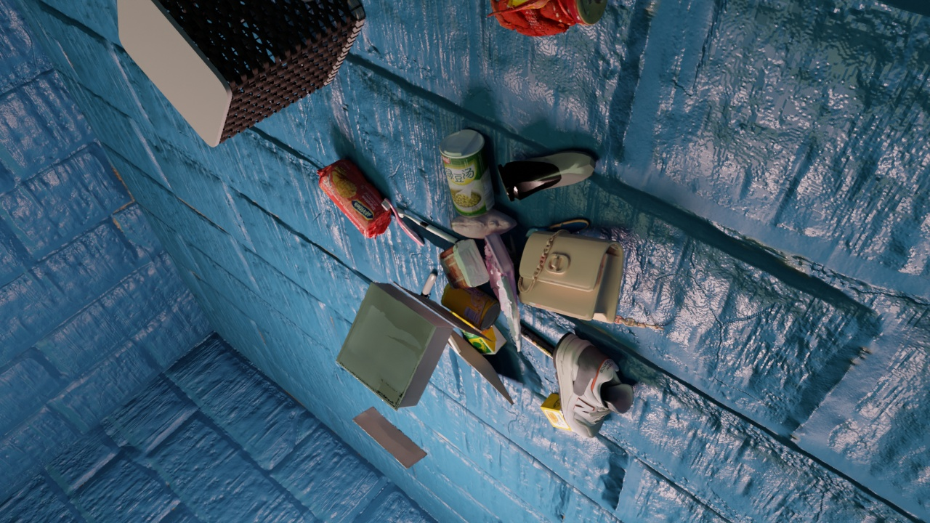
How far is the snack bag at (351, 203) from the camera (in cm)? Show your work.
Opposite edges: (327, 166), (385, 230)
Actual size ≈ 17.3 cm
Apparent size = sqrt((385 - 327)^2 + (230 - 166)^2) = 86 px
Focal length ≈ 670 px
Distance = focal length * actual size / apparent size = 670 * 17.3 / 86 = 134.8 cm
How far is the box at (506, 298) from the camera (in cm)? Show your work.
Opposite edges: (492, 233), (519, 351)
Actual size ≈ 19.8 cm
Apparent size = sqrt((519 - 492)^2 + (351 - 233)^2) = 121 px
Distance = focal length * actual size / apparent size = 670 * 19.8 / 121 = 109.6 cm
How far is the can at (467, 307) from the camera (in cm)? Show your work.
Opposite edges: (444, 287), (496, 320)
Actual size ≈ 11.8 cm
Apparent size = sqrt((496 - 444)^2 + (320 - 287)^2) = 62 px
Distance = focal length * actual size / apparent size = 670 * 11.8 / 62 = 127.5 cm
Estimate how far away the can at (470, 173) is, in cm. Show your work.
Opposite edges: (459, 130), (473, 216)
Actual size ≈ 13.2 cm
Apparent size = sqrt((473 - 459)^2 + (216 - 130)^2) = 87 px
Distance = focal length * actual size / apparent size = 670 * 13.2 / 87 = 101.7 cm
